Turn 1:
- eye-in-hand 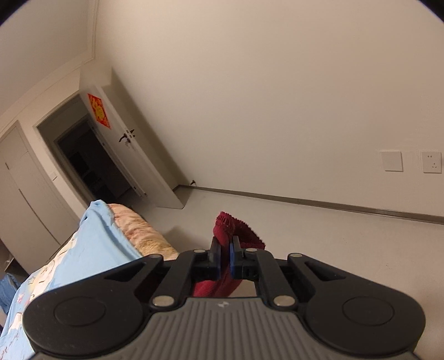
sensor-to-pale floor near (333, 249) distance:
0.821 meters
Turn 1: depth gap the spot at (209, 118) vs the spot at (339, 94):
0.707 meters
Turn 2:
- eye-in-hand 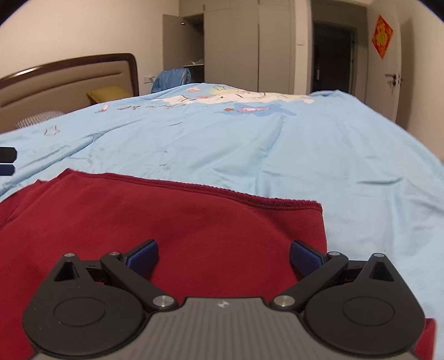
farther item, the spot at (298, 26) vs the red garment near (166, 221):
The spot at (298, 26)
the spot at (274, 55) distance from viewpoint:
2.262 meters
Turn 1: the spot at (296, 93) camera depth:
0.824 meters
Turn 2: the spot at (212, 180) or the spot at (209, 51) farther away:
The spot at (209, 51)
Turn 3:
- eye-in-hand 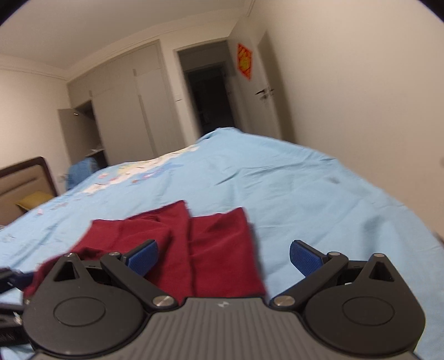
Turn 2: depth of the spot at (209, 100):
1.032 meters
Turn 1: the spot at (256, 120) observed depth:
1.127 meters
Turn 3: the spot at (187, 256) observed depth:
0.234 meters
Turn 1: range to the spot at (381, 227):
0.724 meters
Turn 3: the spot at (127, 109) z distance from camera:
2.758 meters
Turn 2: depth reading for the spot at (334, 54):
2.981 meters
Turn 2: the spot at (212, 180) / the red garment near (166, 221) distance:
0.110 meters
